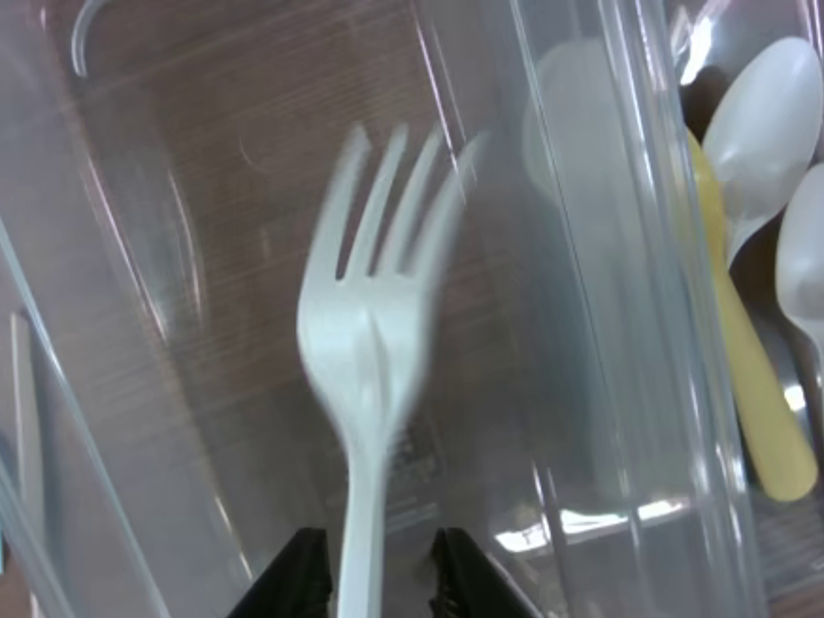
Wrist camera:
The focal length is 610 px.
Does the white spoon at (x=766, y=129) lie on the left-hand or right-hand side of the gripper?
right

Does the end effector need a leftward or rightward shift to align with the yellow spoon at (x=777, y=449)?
right

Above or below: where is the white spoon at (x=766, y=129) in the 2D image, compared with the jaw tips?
above

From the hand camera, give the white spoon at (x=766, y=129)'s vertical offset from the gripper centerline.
2 in up

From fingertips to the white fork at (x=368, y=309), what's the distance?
approximately 5 in

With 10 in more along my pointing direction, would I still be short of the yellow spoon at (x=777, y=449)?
no

